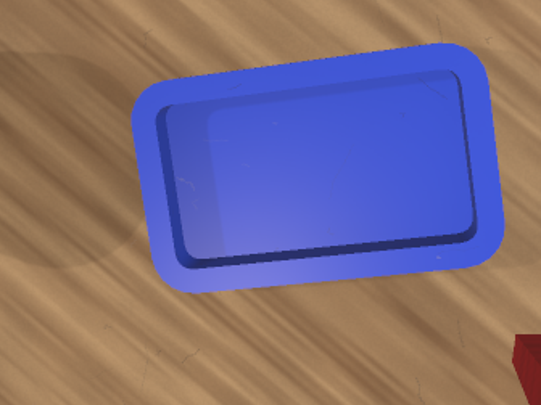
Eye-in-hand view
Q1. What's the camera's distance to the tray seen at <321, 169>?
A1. Estimated at 0.230 m.

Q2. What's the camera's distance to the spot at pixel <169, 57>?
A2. Estimated at 0.233 m.

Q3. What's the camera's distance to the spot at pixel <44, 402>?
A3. Estimated at 0.263 m.

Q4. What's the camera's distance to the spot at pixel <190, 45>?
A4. Estimated at 0.231 m.

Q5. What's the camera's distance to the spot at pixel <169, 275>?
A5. Estimated at 0.232 m.

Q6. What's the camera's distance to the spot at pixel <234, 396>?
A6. Estimated at 0.252 m.

